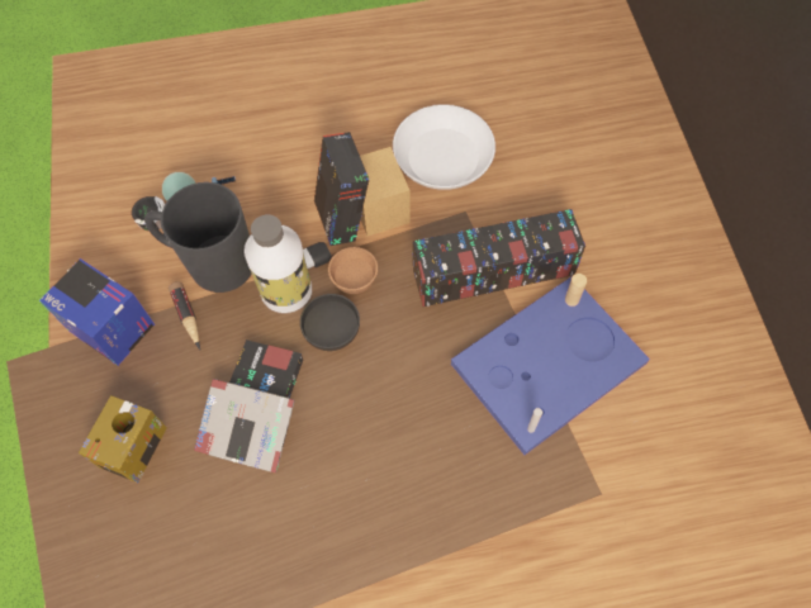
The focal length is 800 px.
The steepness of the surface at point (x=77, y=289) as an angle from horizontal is 0 deg.
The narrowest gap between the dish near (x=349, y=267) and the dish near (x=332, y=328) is 0.7 cm.
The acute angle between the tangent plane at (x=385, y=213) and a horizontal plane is 90 deg.
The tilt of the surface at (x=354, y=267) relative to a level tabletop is 0 deg.
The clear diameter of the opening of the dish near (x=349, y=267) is 5.1 cm.
